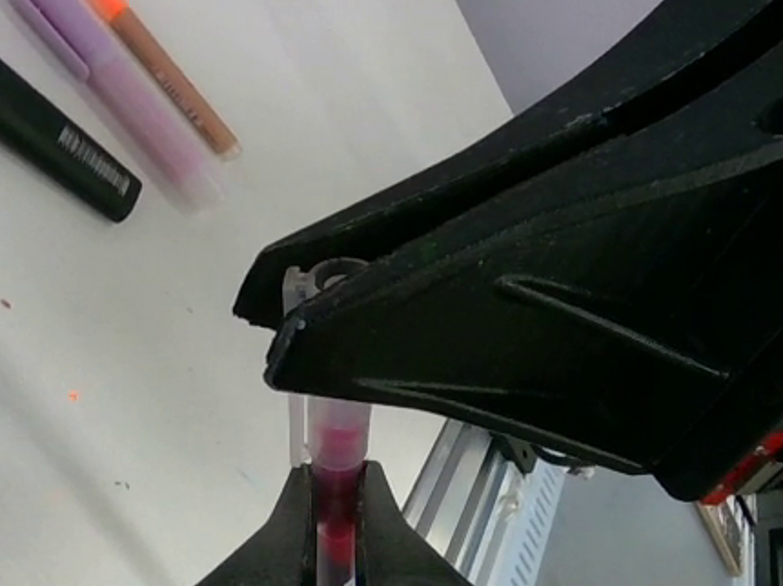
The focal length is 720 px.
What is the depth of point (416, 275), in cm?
10.1
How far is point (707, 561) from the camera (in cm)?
80.2
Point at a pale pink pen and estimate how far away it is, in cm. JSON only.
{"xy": [48, 2], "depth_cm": 28.0}
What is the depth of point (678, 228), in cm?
11.3
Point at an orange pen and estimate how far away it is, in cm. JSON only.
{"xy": [111, 8], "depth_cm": 31.5}
